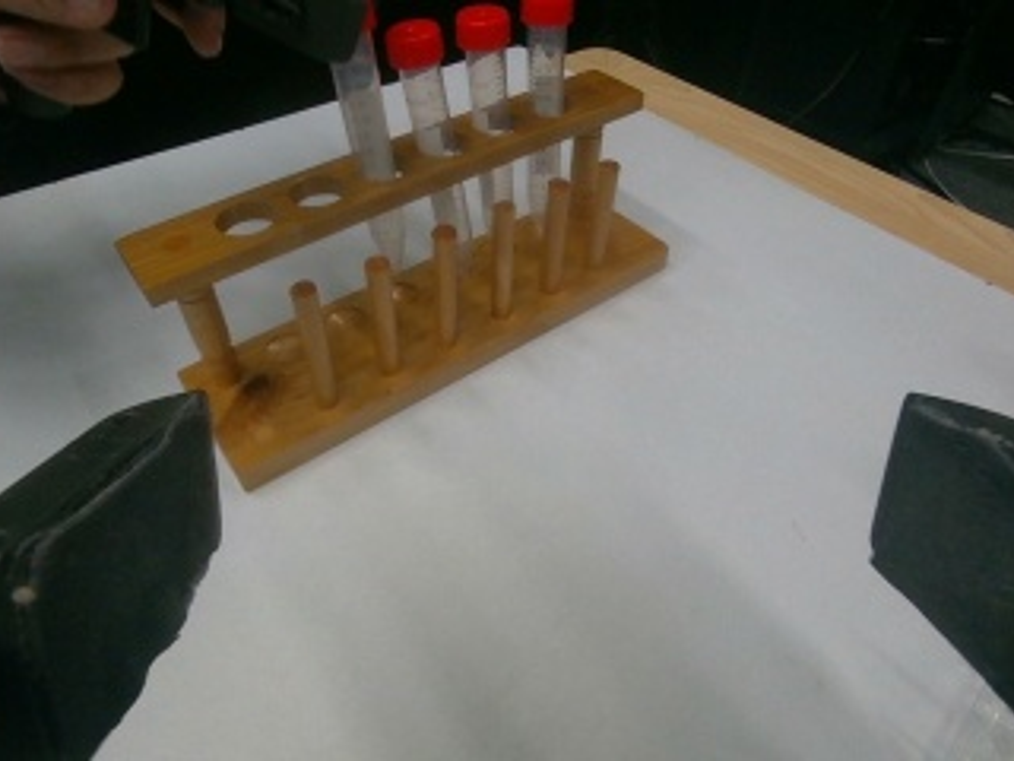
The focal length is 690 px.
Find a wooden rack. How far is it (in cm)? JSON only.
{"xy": [299, 385], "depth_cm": 29.4}
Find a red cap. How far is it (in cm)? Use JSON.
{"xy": [473, 42], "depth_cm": 27.0}
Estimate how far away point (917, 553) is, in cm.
7.9
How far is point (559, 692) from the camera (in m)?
0.219
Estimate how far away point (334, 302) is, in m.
0.331
